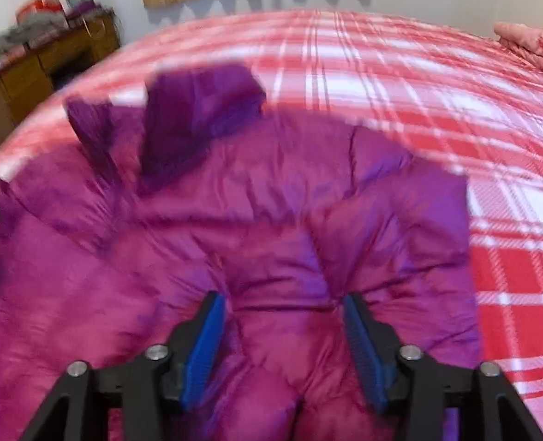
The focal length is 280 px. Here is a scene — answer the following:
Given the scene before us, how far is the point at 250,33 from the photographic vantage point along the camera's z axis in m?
0.551

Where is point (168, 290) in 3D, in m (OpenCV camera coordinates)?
(-0.046, 0.031, 0.117)

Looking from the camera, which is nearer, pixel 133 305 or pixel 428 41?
pixel 133 305

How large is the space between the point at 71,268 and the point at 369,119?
262 millimetres

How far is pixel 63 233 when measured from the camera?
16.5cm

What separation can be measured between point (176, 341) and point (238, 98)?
0.166m

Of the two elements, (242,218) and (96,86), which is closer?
(242,218)

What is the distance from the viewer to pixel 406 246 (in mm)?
112

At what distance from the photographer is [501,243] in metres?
0.142

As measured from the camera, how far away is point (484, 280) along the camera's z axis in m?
0.129

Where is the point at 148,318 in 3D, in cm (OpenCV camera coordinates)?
(-5.1, 4.0, 10.5)

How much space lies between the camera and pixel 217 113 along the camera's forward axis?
18.0 centimetres

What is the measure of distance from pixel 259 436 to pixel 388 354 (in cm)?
4.9

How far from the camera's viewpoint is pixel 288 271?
0.118 m

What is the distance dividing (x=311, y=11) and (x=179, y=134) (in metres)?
0.931

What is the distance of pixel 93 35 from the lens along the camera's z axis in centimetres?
134.9

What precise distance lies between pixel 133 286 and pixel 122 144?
151mm

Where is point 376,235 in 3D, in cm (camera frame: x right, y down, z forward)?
(4.5, 0.7, 11.7)

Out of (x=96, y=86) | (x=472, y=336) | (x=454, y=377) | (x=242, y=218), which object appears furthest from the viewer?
(x=96, y=86)

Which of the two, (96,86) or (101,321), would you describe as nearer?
(101,321)

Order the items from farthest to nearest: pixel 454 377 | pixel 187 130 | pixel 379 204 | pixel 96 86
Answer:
pixel 96 86, pixel 187 130, pixel 379 204, pixel 454 377

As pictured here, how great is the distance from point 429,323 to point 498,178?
0.172 meters

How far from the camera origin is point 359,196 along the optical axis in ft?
0.432
